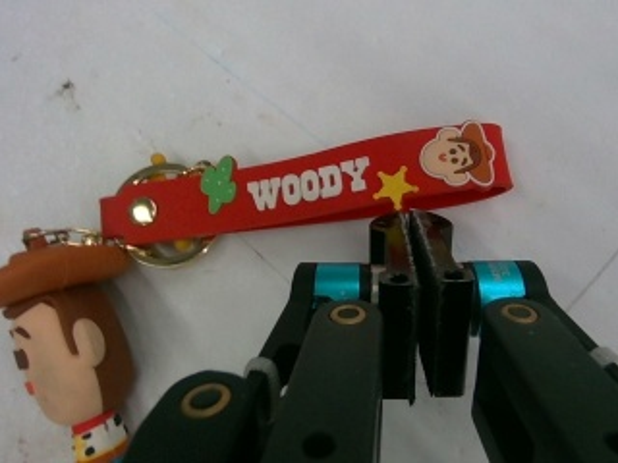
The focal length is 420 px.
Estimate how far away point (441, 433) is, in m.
0.10
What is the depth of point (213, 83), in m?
0.13
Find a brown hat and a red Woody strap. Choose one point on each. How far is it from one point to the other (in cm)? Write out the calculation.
Brown hat: pixel (55, 267), depth ≈ 9.8 cm
Red Woody strap: pixel (435, 168), depth ≈ 9.9 cm
Difference in the image plane ≈ 9.2 cm
Depth difference = 9.9 - 9.8 = 0.1 cm
Straight-line distance = √(difference in the image plane² + depth difference²) = √(9.2² + 0.1²) = 9.2 cm
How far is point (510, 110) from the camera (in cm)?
11.4
